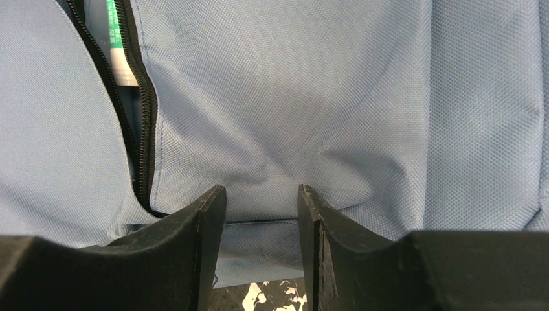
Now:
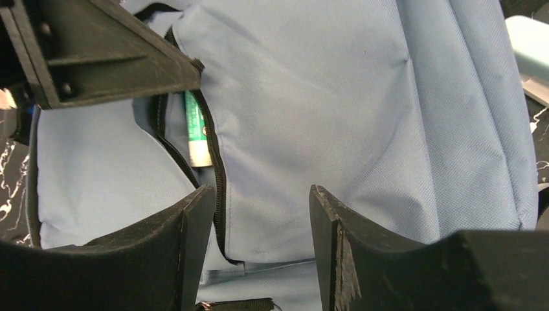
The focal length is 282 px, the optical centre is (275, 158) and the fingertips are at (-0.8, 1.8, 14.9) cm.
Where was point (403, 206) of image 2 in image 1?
[382, 169]
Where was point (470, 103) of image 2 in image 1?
[512, 25]
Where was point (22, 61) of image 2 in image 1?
out of view
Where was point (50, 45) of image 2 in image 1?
out of view
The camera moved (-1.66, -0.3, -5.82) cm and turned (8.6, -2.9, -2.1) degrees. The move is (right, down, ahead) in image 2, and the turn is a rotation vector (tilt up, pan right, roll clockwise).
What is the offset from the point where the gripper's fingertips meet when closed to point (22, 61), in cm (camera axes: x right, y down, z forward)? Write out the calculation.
Same point in image 1: out of view, so can't triangulate
Depth by eye ≈ 13.4 cm
Right of the camera ≈ -12.2 cm
Down from the camera ≈ -4.7 cm
Offset = (right, down, depth) - fingertips = (-12.2, -4.7, 13.4) - (-0.8, 1.8, 14.9) = (-11.4, -6.5, -1.5) cm
Would the fingertips close on that exact spot? no
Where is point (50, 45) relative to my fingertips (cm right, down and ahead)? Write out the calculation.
Same point in image 1: out of view, so can't triangulate
Depth by eye ≈ 14.2 cm
Right of the camera ≈ -11.5 cm
Down from the camera ≈ -5.8 cm
Offset = (right, down, depth) - fingertips = (-11.5, -5.8, 14.2) - (-0.8, 1.8, 14.9) = (-10.7, -7.6, -0.7) cm
Would the fingertips close on that exact spot? no
